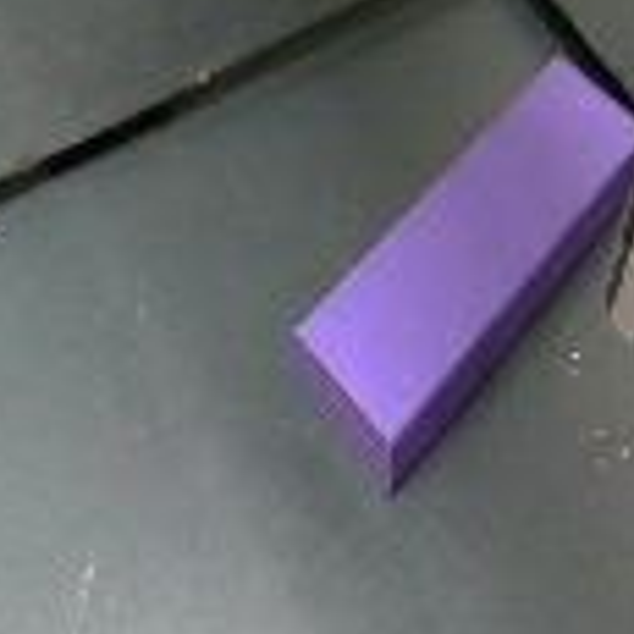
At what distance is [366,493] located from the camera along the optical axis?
20.5 centimetres

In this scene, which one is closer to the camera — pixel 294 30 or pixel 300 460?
pixel 300 460

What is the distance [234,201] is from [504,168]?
0.075m

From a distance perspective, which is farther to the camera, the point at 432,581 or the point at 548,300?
the point at 548,300

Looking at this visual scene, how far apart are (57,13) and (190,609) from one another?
0.412 ft

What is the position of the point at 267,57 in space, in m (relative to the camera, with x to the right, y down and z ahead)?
(-0.015, -0.061, 0.268)

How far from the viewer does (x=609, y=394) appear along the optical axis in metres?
0.214

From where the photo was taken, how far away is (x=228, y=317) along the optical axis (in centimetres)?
22.7

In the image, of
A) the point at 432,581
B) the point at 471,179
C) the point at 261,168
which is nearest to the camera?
the point at 432,581

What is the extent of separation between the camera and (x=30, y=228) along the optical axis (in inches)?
9.51

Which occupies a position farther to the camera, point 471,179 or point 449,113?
point 449,113

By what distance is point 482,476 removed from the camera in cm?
20.5

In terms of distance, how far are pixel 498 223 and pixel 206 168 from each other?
87 millimetres

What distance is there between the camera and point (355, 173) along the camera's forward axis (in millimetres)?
247

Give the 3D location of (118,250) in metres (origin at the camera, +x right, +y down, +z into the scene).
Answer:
(-0.053, -0.014, 0.238)

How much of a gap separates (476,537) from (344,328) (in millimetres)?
47

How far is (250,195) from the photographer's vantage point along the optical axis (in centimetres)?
24.5

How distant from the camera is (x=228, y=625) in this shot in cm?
19.3

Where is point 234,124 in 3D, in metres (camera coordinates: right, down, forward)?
(-0.024, -0.043, 0.257)

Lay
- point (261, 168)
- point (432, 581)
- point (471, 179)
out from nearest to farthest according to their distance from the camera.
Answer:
point (432, 581) < point (471, 179) < point (261, 168)

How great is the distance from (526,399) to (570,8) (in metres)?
0.100

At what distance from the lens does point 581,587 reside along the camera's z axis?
0.193 meters

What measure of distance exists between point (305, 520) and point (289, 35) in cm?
12.3
